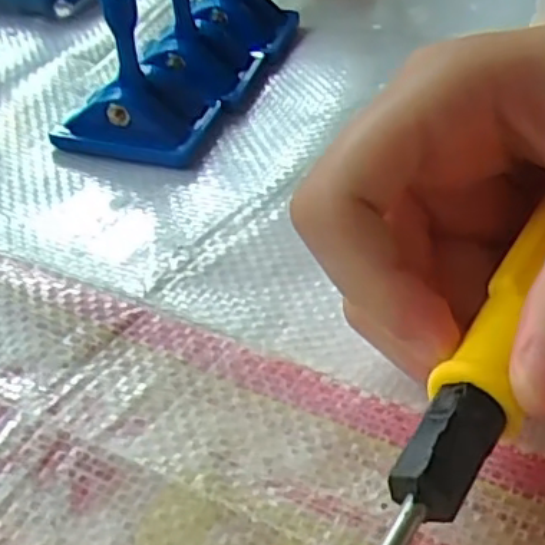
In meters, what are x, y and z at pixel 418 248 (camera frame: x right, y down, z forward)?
(0.030, -0.005, 0.169)

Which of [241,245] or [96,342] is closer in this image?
[96,342]

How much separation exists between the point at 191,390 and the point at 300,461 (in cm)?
2.9

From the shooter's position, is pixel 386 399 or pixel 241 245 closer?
pixel 386 399

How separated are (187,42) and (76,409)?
0.464ft

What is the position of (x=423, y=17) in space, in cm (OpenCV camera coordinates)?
(5.8, -9.7, 30.8)

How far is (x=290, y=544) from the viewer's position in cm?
14.4

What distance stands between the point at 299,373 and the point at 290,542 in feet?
0.132

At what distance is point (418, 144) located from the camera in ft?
0.507

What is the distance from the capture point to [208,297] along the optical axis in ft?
0.640

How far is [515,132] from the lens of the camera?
0.160 meters

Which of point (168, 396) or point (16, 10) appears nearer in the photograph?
point (168, 396)

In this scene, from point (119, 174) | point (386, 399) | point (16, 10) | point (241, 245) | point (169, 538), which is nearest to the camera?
point (169, 538)

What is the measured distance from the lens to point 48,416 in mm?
167

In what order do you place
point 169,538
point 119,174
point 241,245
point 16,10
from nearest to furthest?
point 169,538, point 241,245, point 119,174, point 16,10

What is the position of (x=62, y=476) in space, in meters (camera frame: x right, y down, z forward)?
(-0.040, 0.039, 0.157)

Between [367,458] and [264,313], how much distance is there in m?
0.047

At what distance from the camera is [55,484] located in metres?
0.156

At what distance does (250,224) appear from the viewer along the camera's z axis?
21.5 cm

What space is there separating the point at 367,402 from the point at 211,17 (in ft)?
0.554

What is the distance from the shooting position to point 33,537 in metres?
0.149

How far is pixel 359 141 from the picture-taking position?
0.151 m
